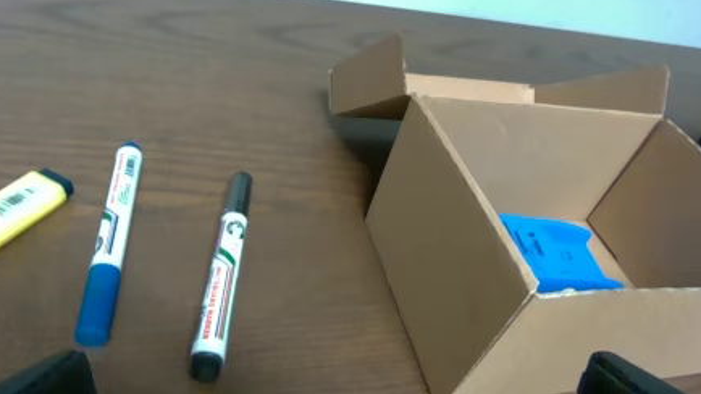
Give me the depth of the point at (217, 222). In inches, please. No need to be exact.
12 inches
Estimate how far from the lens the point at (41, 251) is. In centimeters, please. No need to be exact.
27 centimeters
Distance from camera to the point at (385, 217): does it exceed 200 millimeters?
Yes
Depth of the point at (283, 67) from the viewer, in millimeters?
477 millimeters
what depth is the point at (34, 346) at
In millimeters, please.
232 millimeters
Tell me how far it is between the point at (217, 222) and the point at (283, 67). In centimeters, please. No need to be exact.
21 centimeters
